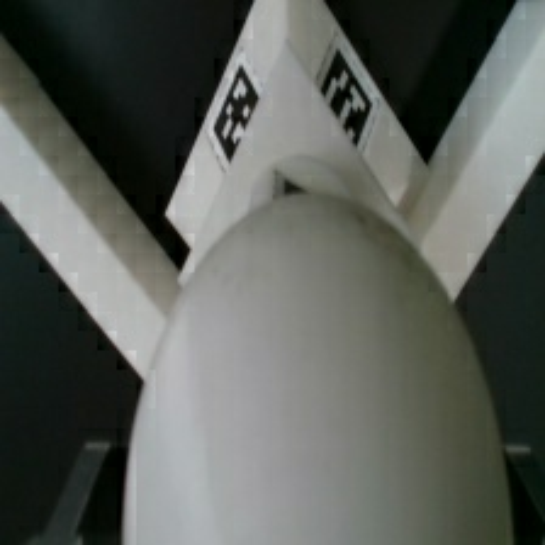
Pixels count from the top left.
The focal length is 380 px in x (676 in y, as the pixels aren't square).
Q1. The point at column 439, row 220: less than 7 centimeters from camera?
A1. No

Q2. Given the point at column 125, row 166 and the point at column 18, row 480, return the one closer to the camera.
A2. The closer one is the point at column 125, row 166.

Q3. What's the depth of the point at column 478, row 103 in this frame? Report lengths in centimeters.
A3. It's roughly 15.8 centimeters from the lens.

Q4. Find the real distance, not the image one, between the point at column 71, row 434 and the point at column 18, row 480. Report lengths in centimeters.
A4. Looks like 4.0 centimeters.

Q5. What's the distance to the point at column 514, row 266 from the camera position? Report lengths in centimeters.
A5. Roughly 18.6 centimeters from the viewpoint.

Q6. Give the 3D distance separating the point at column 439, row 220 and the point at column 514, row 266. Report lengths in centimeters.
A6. 6.2 centimeters

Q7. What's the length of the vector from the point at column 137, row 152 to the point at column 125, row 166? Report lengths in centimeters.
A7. The distance is about 0.7 centimeters.

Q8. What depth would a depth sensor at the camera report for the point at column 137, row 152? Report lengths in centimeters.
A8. Close to 18.3 centimeters.

